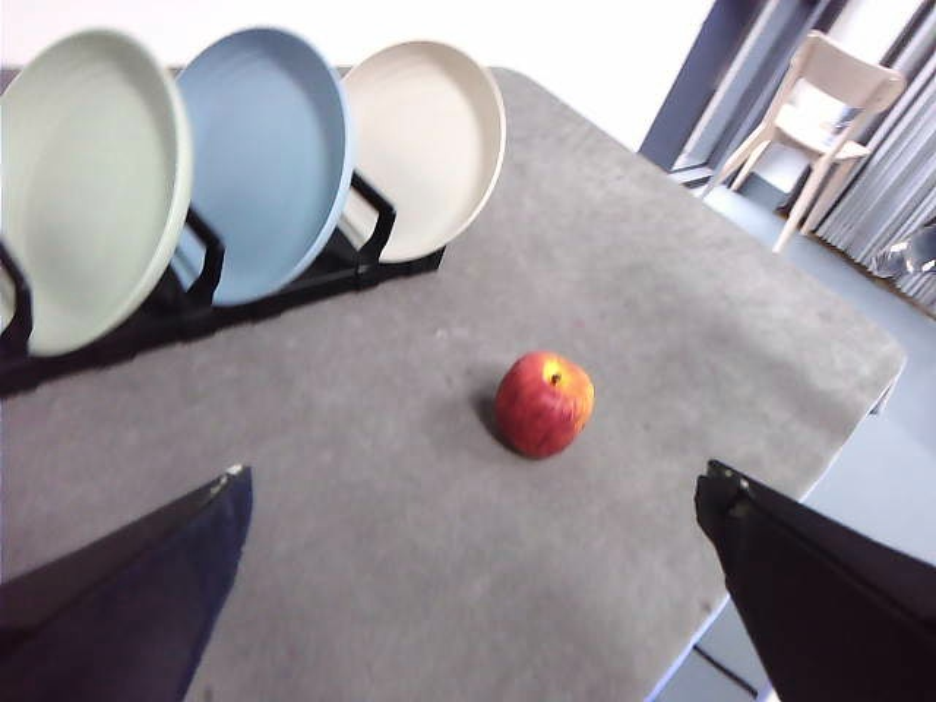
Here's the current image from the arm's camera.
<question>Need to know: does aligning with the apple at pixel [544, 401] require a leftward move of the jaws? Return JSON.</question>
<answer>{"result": false}</answer>
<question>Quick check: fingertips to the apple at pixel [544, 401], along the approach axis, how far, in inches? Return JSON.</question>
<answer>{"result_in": 12.3}</answer>
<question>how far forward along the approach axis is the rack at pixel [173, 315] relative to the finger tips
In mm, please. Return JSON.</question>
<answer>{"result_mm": 331}</answer>
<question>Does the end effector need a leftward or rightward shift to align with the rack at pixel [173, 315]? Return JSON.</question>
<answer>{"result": "left"}</answer>
